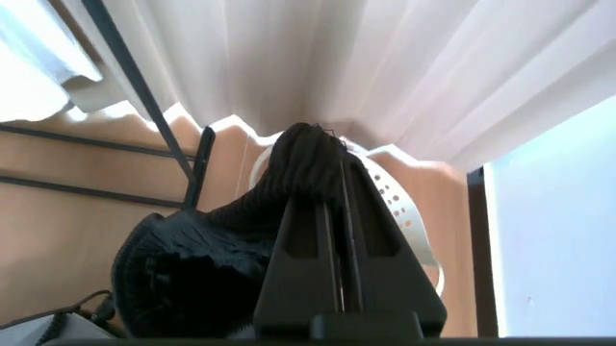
Please report the distance between the lens and the point at (x=537, y=163). (Unit: inches) Number only.
34.4
Can you tell me whether the point at (x=205, y=188) or the point at (x=81, y=38) is closer to the camera?
point at (x=81, y=38)
Which is the far one, the point at (x=422, y=177) or the point at (x=596, y=229)?
point at (x=422, y=177)
Hey, which is nearer the camera, the point at (x=588, y=59) or the point at (x=575, y=212)?
point at (x=588, y=59)
Work out how far the point at (x=596, y=229) is from the point at (x=205, y=188). (Unit: inches) Number only.
40.0
